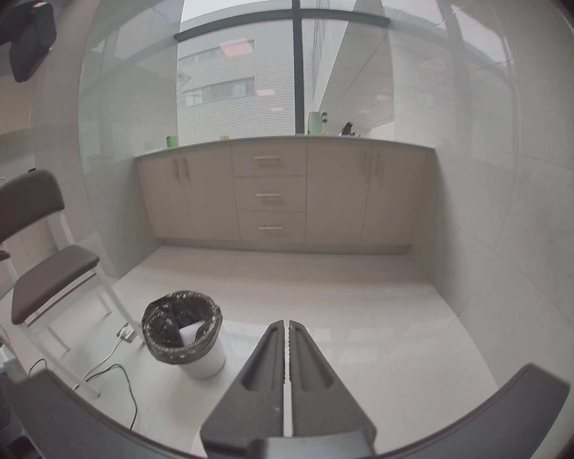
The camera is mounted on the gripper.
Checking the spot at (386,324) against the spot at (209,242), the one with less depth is the spot at (386,324).
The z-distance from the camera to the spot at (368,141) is 2.9 ft.
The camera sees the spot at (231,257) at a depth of 4.0 ft.
